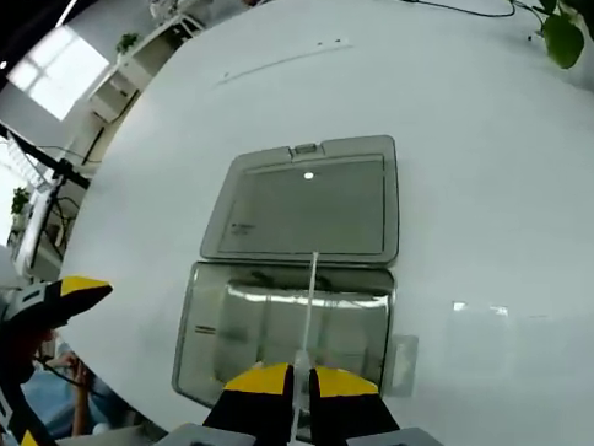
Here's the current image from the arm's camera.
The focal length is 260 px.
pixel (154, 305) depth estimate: 27.3 centimeters
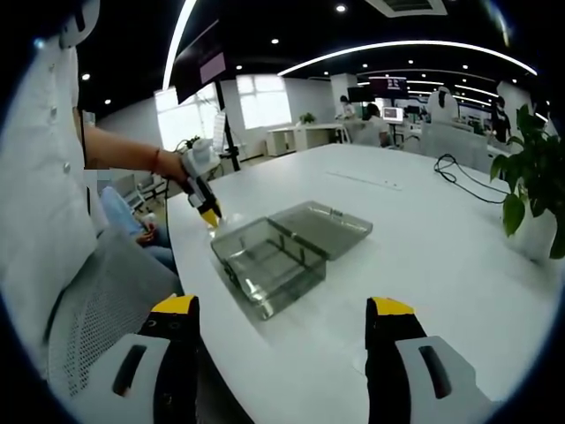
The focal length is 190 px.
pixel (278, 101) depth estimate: 500.8 centimeters
